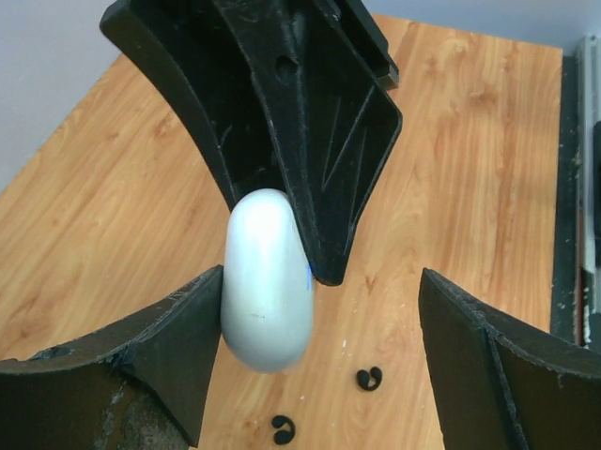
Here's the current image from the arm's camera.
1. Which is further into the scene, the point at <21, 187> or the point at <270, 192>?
The point at <21, 187>.
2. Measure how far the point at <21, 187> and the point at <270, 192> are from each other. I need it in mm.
Roughly 554 mm.
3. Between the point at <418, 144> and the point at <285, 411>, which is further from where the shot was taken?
The point at <418, 144>.
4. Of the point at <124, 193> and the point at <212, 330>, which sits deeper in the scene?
The point at <124, 193>.
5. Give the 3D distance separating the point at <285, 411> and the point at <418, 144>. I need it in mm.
Roughly 387 mm.
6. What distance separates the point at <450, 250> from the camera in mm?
Roughly 483 mm.
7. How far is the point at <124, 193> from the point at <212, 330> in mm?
Roughly 476 mm.
